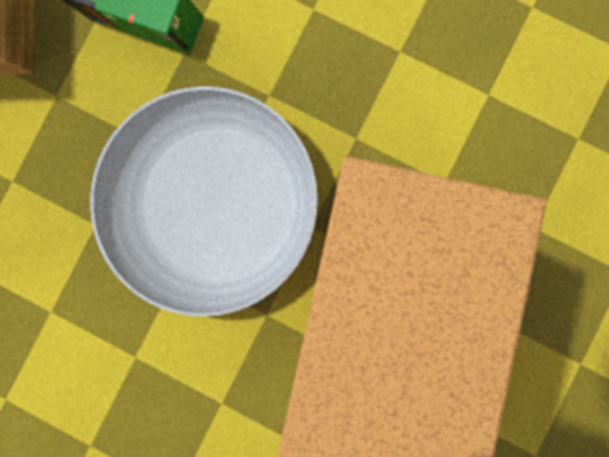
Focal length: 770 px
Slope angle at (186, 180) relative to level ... 0°
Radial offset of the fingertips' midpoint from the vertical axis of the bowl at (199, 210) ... 111 mm
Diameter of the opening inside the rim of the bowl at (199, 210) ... 108 mm
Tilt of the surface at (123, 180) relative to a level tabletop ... 56°
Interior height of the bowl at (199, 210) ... 31 mm
